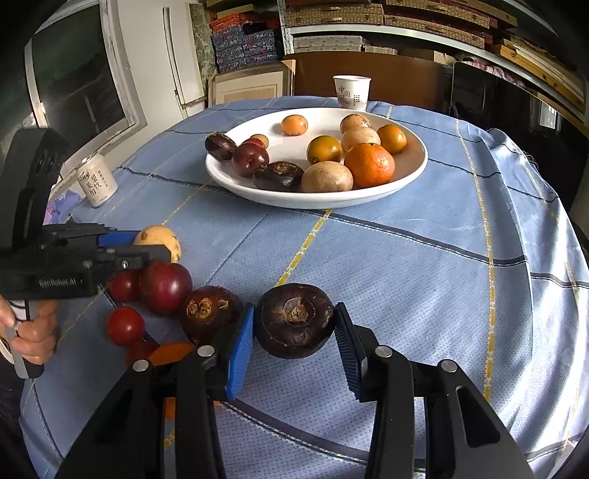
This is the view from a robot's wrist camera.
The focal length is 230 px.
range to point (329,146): 20.6cm.
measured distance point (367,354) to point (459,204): 20.6cm.
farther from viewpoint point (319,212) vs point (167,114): Point (167,114).
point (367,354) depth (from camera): 7.6cm.
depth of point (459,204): 19.2cm.
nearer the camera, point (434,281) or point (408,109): Point (434,281).
